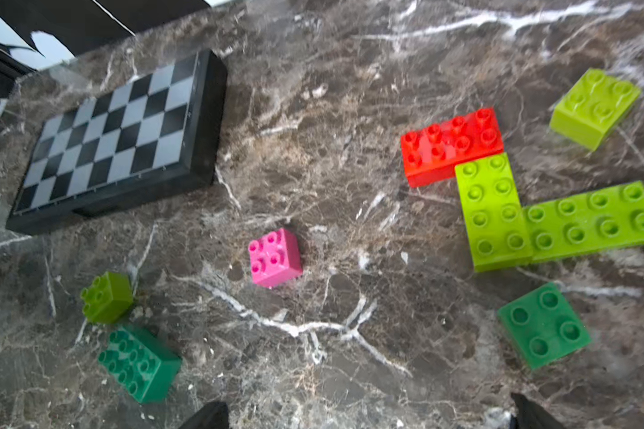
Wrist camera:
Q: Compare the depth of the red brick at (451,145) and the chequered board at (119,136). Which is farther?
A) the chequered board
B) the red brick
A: A) the chequered board
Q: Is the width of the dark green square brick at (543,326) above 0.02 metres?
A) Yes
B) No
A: A) Yes
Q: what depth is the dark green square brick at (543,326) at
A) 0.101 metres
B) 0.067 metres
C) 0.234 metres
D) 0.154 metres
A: D) 0.154 metres
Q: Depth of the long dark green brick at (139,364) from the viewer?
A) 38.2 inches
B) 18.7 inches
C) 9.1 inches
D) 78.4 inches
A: C) 9.1 inches
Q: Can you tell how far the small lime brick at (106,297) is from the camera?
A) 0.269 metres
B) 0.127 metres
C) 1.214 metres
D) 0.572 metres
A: A) 0.269 metres
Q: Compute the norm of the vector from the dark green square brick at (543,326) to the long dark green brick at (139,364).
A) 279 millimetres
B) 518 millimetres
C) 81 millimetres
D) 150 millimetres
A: A) 279 millimetres
